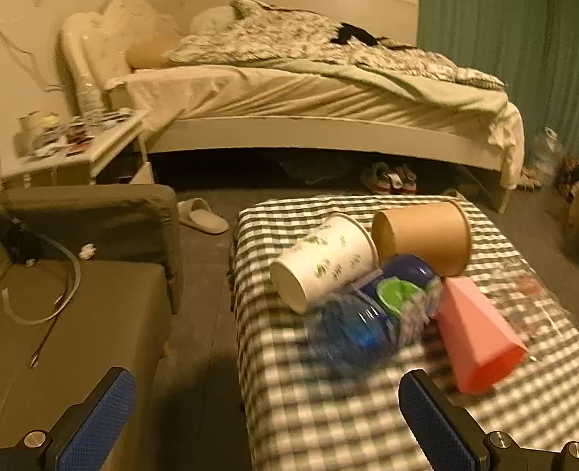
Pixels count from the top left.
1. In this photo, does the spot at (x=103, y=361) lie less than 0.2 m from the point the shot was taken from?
No.
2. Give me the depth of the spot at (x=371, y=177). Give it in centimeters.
153.2 cm.
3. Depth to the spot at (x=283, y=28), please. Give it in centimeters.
154.1 cm.
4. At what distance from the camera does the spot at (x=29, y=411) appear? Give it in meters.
0.331 m.
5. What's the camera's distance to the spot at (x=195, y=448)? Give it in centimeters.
58.5 cm.
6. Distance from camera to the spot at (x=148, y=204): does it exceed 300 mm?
Yes.
